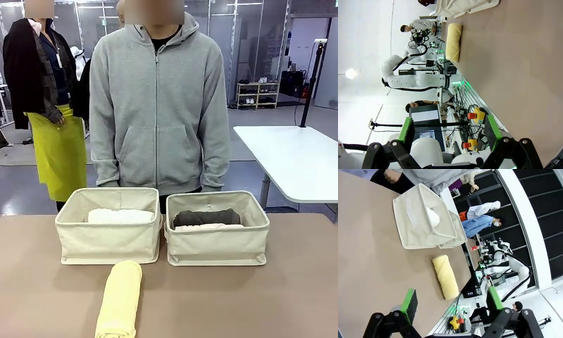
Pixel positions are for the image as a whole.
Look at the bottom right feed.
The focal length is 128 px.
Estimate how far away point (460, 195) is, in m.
4.188
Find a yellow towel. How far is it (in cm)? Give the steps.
Pixel: (446, 282)
Endpoints: (439, 256), (453, 298)
Size in the image = √((453 - 439)² + (298 - 256)²) = 44 px
Physical size ≈ 21.0 cm
Depth = focal length · physical size / size in the image = 128 · 21.0 / 44 = 61.1 cm
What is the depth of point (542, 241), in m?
3.095
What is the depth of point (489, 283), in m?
2.875
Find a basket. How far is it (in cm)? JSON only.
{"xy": [420, 221], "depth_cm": 41.6}
